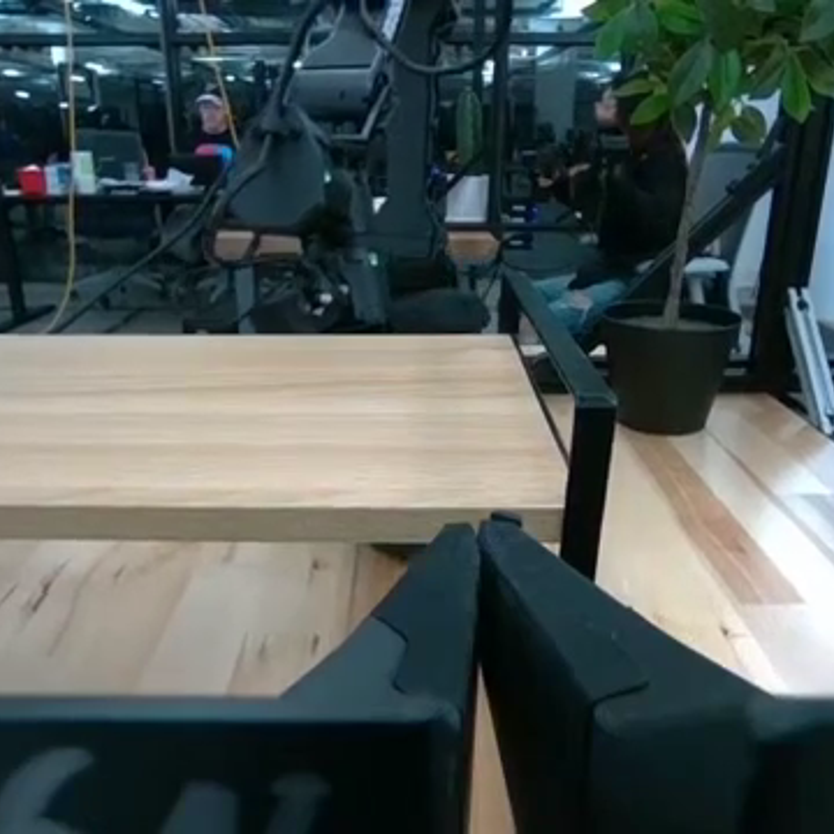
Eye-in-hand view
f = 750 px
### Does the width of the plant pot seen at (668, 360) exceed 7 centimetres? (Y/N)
Y.

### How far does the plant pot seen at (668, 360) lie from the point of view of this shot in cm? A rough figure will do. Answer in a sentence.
The camera sees the plant pot seen at (668, 360) at a depth of 62 centimetres.

